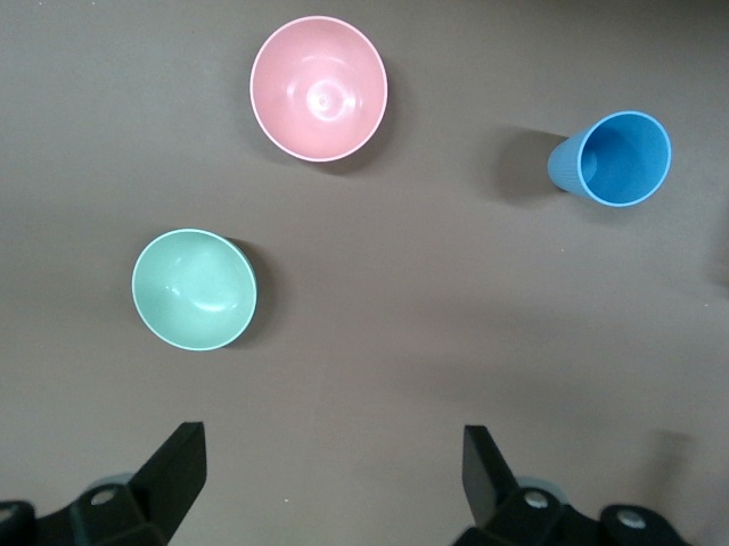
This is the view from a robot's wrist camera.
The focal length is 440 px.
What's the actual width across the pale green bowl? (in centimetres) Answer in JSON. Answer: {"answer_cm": 13.2}
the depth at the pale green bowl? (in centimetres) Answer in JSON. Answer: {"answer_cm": 52.3}
